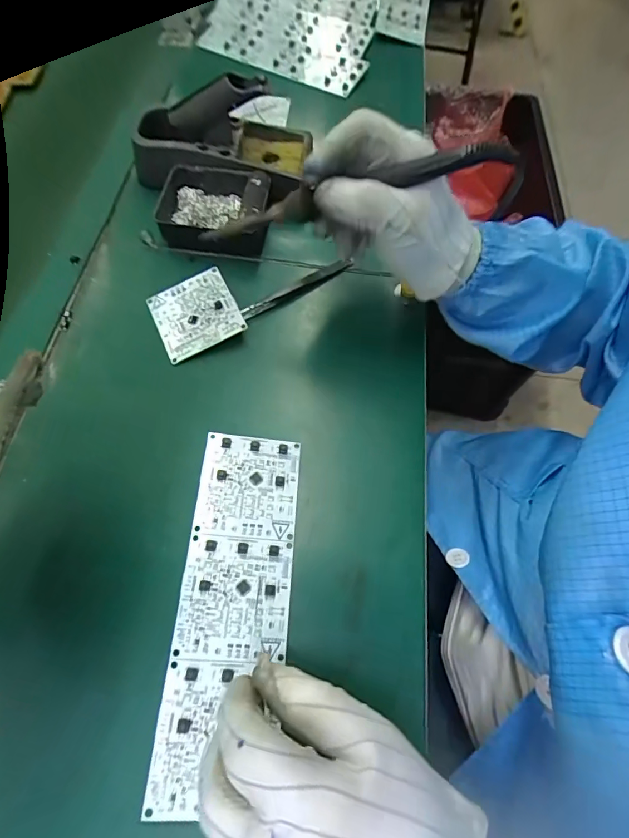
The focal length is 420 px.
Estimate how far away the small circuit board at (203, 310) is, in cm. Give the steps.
Endpoints: (158, 334), (233, 297)
Physical size: about 6.9 cm
Size in pixels = sqrt((233 - 158)^2 + (334 - 297)^2) = 84 px
Distance from the camera = focal length * physical size / size in pixels = 420 * 6.9 / 84 = 34.5 cm
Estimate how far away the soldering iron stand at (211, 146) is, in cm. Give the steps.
Endpoints: (231, 72), (231, 256)
Physical size: about 16.7 cm
Size in pixels = 256 - 72 = 184 px
Distance from the camera = focal length * physical size / size in pixels = 420 * 16.7 / 184 = 38.1 cm
